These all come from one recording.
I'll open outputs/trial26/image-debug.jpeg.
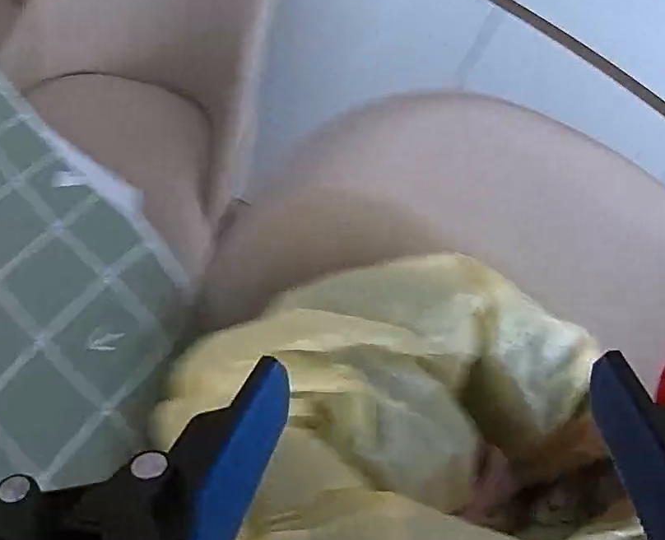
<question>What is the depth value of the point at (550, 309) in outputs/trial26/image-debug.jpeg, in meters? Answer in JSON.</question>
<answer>{"value_m": 0.28}</answer>
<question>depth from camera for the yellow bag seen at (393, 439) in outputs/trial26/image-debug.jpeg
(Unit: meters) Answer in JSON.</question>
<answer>{"value_m": 0.20}</answer>
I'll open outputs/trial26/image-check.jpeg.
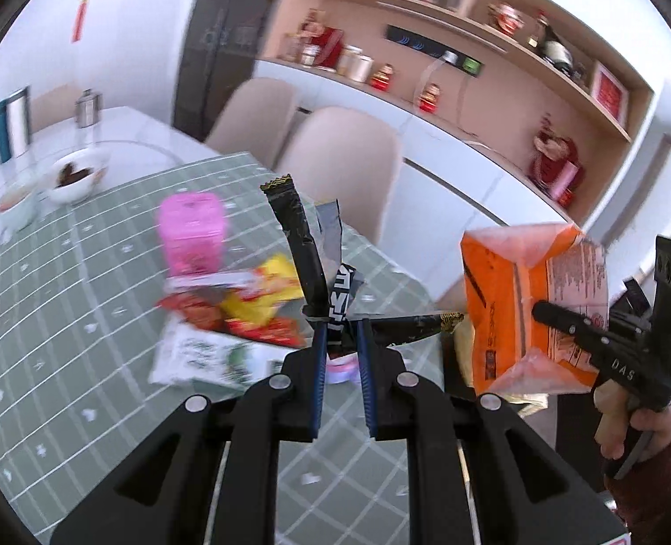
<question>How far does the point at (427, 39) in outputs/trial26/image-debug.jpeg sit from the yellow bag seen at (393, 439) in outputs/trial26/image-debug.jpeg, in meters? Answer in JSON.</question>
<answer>{"value_m": 0.76}</answer>
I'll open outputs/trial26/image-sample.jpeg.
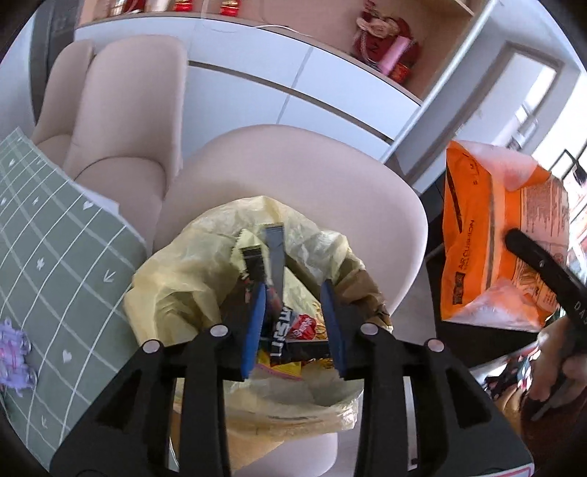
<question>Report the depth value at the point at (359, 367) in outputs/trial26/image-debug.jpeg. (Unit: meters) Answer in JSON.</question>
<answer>{"value_m": 0.20}</answer>
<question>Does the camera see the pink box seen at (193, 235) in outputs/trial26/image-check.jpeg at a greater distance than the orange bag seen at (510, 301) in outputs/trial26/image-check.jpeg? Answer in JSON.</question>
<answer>{"value": true}</answer>
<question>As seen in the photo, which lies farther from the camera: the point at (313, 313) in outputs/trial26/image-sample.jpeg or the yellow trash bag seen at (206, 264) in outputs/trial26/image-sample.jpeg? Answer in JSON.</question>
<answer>{"value": "point at (313, 313) in outputs/trial26/image-sample.jpeg"}</answer>
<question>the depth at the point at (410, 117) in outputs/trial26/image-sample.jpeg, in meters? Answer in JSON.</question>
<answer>{"value_m": 0.65}</answer>
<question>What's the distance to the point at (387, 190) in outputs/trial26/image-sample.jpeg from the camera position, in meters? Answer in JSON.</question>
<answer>{"value_m": 0.27}</answer>
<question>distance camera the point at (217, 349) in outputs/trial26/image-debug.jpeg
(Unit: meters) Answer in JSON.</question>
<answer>{"value_m": 0.17}</answer>
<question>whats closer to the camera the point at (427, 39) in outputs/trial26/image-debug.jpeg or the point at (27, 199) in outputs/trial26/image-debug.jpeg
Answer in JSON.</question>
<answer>{"value": "point at (27, 199) in outputs/trial26/image-debug.jpeg"}</answer>
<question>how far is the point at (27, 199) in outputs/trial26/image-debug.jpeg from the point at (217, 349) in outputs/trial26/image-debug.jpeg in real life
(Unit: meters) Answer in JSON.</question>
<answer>{"value_m": 0.18}</answer>
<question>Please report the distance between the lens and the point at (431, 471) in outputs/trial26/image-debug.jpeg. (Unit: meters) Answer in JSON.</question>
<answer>{"value_m": 0.20}</answer>
